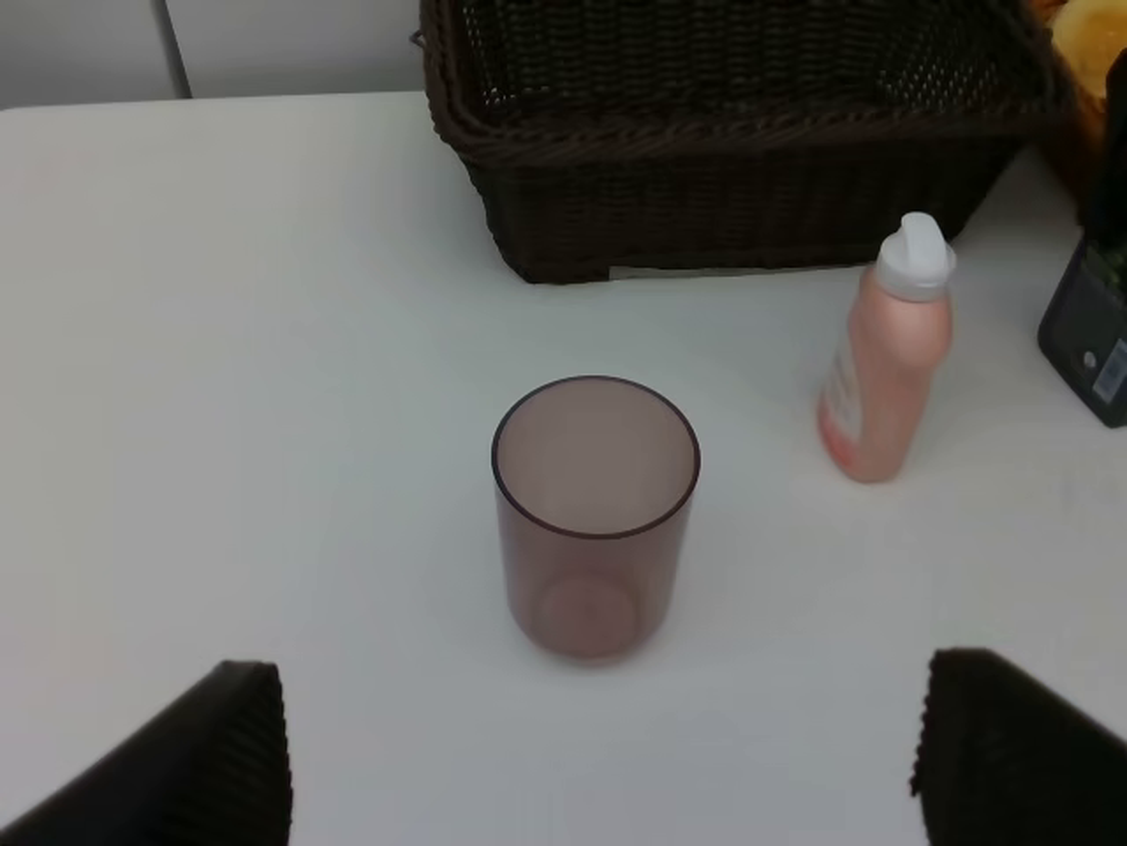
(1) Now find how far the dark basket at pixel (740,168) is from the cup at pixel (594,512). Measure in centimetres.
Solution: 18.3 centimetres
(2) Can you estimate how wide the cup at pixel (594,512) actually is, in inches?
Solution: 2.4 inches
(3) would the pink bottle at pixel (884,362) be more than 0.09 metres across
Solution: no
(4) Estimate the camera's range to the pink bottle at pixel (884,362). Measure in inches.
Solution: 16.7 inches
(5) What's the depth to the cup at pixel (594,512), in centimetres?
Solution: 41.3 centimetres
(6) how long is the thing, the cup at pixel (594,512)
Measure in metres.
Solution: 0.109 metres
